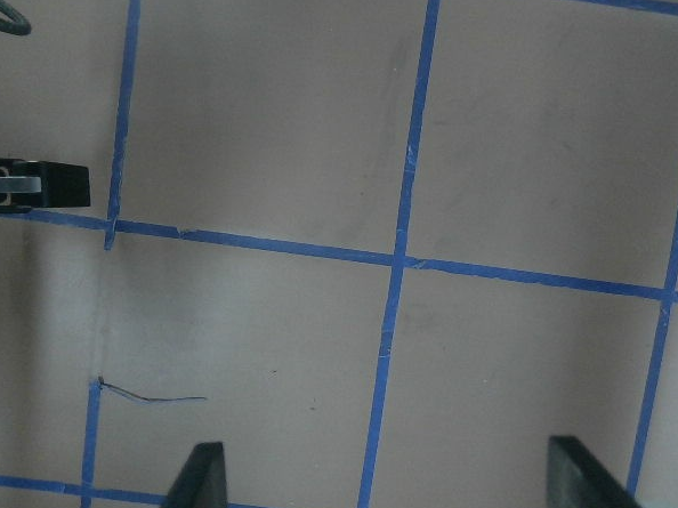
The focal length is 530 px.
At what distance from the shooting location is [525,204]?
45.2 centimetres

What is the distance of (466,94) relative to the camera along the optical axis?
44.5cm

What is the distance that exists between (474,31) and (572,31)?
0.269 feet

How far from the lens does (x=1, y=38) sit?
0.440 m

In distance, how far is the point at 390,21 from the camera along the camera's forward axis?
0.440 m

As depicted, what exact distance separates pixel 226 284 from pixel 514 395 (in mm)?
270

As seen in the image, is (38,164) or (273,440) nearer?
(38,164)

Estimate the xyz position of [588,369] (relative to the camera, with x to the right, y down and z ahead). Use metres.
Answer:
(0.219, 0.102, 0.464)

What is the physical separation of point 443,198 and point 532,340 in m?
0.148

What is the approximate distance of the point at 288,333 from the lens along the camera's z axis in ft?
1.511

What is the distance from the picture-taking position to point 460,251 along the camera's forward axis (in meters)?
0.455

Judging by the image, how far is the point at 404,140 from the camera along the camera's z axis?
0.448 meters

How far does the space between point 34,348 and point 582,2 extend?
1.801 ft

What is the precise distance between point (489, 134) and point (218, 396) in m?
0.324

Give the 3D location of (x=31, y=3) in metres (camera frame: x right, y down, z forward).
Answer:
(-0.253, -0.205, 0.437)

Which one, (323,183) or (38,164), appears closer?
(38,164)

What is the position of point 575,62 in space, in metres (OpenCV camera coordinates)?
(0.198, -0.160, 0.443)

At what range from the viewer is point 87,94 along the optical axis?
443 millimetres

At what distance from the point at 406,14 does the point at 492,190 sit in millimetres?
162

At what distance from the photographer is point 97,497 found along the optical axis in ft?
1.545

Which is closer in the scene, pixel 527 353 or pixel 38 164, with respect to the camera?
pixel 38 164
